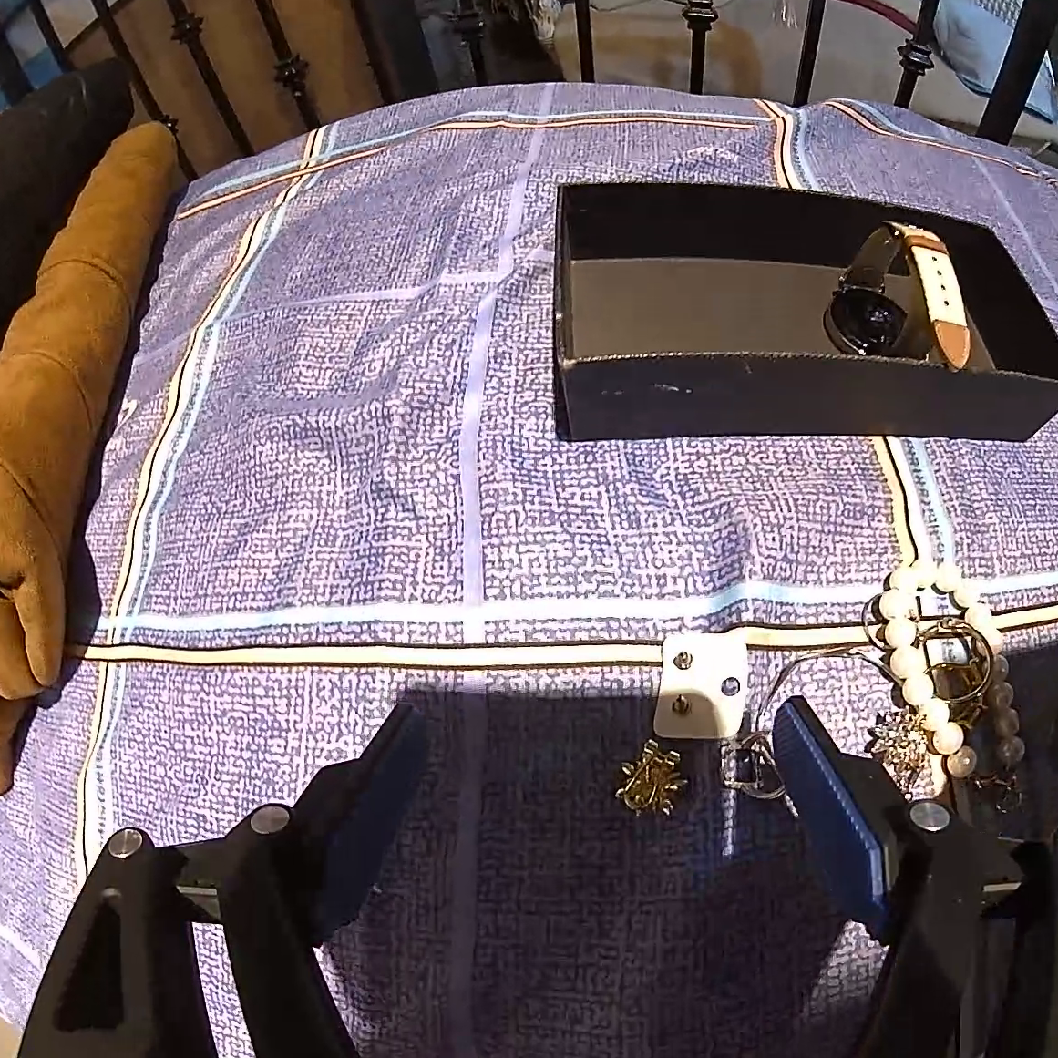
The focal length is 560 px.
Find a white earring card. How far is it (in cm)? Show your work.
Pixel: (702, 686)
Edge pixels: (699, 740), (705, 633)
Size in the image = √((705 - 699)² + (740 - 633)²) = 107 px
Real size ≈ 3.0 cm
Depth = focal length · real size / size in the image = 560 · 3.0 / 107 = 15.7 cm
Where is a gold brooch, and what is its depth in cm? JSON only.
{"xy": [652, 777], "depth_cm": 13.9}
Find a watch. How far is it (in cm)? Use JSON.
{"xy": [869, 321], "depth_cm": 19.4}
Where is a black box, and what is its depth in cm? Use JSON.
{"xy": [786, 399], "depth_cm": 16.7}
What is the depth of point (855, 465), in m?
0.183
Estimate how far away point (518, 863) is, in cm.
13.4
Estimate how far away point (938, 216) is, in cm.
17.8
